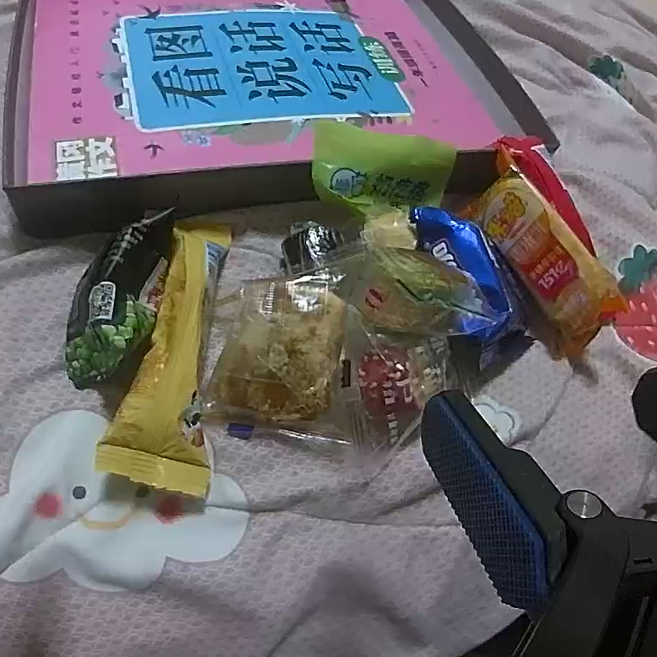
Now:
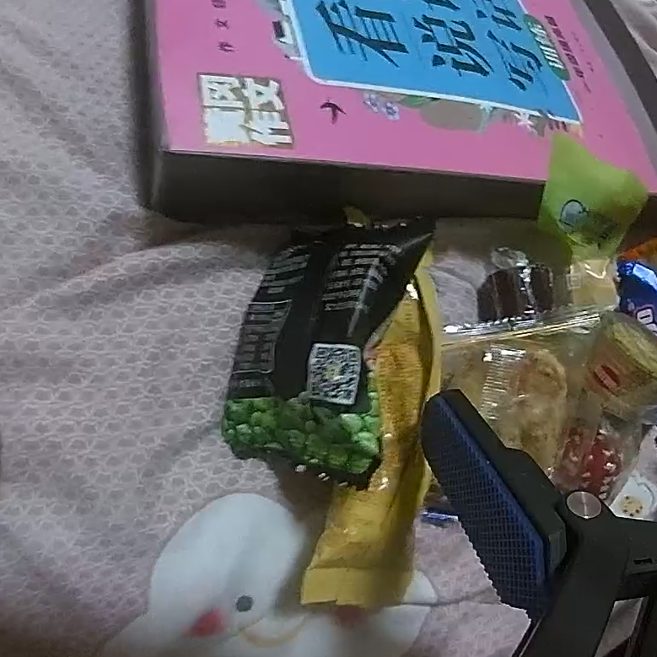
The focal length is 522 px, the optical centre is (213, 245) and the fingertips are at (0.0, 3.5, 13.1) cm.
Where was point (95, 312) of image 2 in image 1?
out of view
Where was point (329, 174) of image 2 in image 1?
[125, 187]
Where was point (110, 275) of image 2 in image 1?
out of view
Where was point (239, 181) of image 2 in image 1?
[70, 205]
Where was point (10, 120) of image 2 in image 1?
out of view
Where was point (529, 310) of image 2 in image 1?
[312, 261]
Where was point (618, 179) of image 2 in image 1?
[404, 144]
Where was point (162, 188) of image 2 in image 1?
[17, 215]
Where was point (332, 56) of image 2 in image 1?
[159, 111]
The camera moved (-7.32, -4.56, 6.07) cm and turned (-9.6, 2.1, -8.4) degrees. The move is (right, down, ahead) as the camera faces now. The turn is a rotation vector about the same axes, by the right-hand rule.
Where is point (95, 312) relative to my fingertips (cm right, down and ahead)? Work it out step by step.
Match in image 1: out of view, so can't triangulate
Depth by eye ≈ 13.8 cm
Right of the camera = (x − centre x) × depth / focal length = (95 − 213) × 13.8 / 522 = -3.1 cm
Down from the camera = (y − centre y) × depth / focal length = (312 − 245) × 13.8 / 522 = 1.8 cm
From the fingertips = (right, down, depth) − fingertips = (-3.1, 1.8, 13.8) − (0.0, 3.5, 13.1) = (-3.1, -1.7, 0.7) cm
Would closing now pinch that exact spot? maybe
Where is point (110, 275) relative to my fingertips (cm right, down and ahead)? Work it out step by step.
Match in image 1: out of view, so can't triangulate
Depth by eye ≈ 14.1 cm
Right of the camera = (x − centre x) × depth / focal length = (110 − 213) × 14.1 / 522 = -2.8 cm
Down from the camera = (y − centre y) × depth / focal length = (275 − 245) × 14.1 / 522 = 0.8 cm
From the fingertips = (right, down, depth) − fingertips = (-2.8, 0.8, 14.1) − (0.0, 3.5, 13.1) = (-2.8, -2.7, 1.0) cm
Would closing now pinch that exact spot? no
